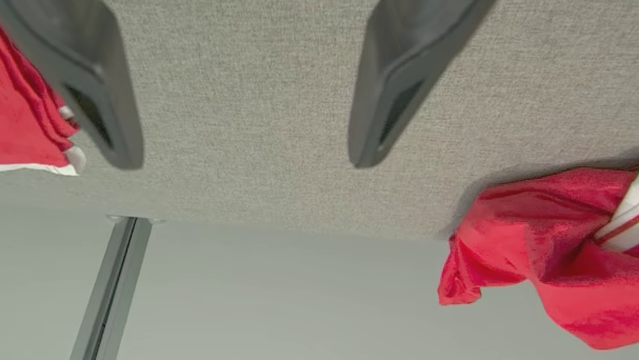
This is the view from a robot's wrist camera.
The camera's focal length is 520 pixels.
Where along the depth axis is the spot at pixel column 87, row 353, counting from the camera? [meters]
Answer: 0.666
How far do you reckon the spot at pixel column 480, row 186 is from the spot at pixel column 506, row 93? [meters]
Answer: 0.094
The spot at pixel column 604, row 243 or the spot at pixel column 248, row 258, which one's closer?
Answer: spot at pixel column 604, row 243
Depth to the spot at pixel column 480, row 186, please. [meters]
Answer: 0.365
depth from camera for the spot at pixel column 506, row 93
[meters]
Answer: 0.286
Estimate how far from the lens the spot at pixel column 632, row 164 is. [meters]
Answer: 0.337
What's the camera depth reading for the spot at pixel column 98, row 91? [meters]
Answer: 0.078
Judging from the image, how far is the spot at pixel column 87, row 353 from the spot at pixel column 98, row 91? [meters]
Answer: 0.699
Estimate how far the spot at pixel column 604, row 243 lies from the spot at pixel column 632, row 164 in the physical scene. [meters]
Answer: 0.053
